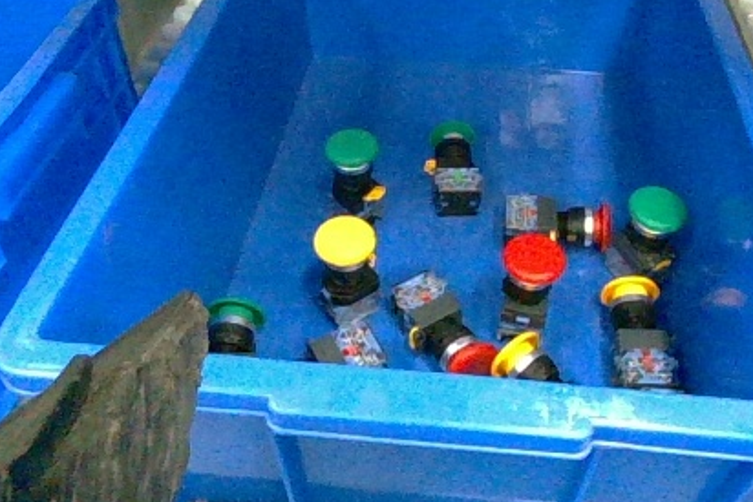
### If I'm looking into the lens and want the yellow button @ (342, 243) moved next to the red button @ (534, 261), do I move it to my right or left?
left

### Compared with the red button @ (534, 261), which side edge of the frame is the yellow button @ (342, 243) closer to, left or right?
left

